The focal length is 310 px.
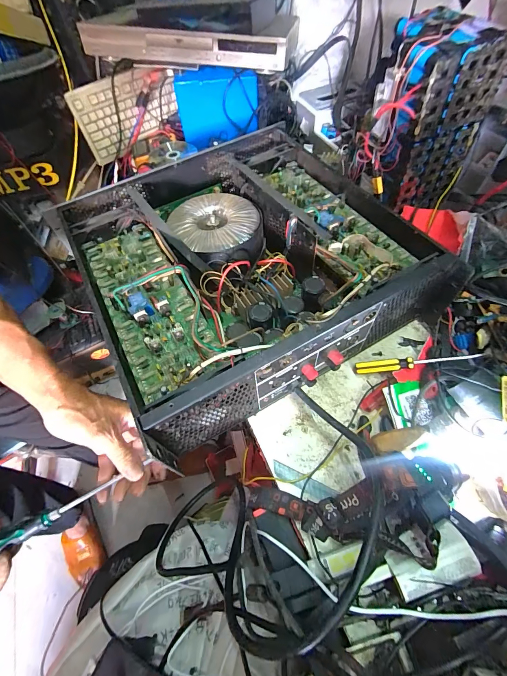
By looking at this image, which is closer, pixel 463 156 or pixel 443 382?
pixel 443 382

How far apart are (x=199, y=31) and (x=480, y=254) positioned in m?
0.655

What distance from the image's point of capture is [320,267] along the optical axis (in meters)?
0.487

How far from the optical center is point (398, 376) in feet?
1.436

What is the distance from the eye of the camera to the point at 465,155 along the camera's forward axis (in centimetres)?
48.5

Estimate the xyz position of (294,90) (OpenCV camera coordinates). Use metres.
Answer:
(0.102, -0.608, 0.759)

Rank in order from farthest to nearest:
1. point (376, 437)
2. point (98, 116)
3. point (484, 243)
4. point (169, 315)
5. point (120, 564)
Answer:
point (98, 116)
point (120, 564)
point (484, 243)
point (169, 315)
point (376, 437)

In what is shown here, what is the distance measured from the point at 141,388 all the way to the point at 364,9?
917 mm

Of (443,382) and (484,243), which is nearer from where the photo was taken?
(443,382)

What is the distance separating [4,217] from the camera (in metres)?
0.960

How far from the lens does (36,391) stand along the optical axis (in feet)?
1.134

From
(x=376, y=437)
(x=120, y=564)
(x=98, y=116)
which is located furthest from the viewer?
(x=98, y=116)

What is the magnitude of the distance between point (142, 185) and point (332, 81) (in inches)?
23.00

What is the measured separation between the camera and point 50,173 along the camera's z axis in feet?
2.766

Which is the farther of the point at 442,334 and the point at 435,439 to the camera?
the point at 442,334

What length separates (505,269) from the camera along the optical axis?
39.2cm

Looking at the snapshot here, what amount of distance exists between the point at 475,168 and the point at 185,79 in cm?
61.6

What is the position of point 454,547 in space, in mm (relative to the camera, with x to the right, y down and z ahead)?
(196, 204, 300)

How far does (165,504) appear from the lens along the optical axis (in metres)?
0.941

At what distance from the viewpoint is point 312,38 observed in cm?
72.9

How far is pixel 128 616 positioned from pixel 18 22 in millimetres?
1170

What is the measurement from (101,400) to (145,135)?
2.519ft

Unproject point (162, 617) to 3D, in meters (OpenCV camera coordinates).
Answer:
(-0.128, 0.394, 0.434)
